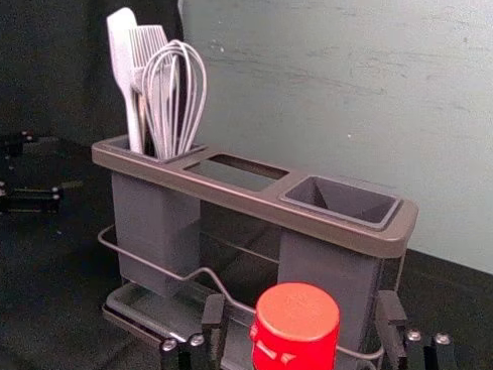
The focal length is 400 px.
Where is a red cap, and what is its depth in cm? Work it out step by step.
Pixel: (293, 330)
Edges: (250, 335), (338, 335)
Size in the image = 338 - 250 = 88 px
Physical size ≈ 3.0 cm
Distance = focal length · physical size / size in the image = 400 · 3.0 / 88 = 13.6 cm
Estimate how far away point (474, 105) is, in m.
0.70
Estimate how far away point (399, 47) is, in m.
0.73
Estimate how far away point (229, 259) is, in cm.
45.5
